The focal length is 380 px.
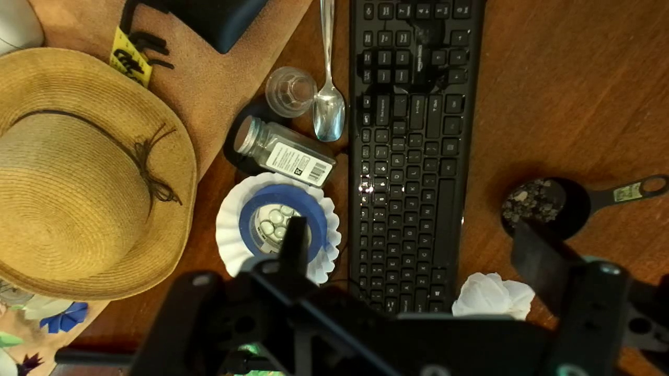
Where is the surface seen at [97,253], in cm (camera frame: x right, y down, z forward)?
(-26.1, 6.9, 41.7)

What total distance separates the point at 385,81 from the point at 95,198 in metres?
0.32

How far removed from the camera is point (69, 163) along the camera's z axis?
383 mm

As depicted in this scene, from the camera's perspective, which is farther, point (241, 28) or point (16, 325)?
point (16, 325)

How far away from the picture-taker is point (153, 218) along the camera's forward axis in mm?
506

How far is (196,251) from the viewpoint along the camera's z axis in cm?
53.5

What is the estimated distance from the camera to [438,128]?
1.382 ft

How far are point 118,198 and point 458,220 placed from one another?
1.260ft

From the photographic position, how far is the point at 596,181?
0.43m

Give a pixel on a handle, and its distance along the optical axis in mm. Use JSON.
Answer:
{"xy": [603, 198], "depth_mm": 402}

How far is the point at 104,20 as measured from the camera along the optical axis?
0.44 metres

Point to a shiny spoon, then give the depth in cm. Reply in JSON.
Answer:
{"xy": [329, 112], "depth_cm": 42.5}

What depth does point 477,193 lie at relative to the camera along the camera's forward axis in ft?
1.50

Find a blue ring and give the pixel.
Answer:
(279,196)

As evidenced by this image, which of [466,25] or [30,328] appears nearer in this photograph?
[466,25]

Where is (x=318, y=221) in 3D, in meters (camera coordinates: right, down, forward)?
(-0.023, 0.037, 0.453)

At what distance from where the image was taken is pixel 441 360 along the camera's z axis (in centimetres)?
7.3

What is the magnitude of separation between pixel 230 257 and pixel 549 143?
0.40m

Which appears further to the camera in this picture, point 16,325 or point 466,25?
point 16,325

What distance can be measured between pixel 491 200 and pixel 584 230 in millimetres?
114
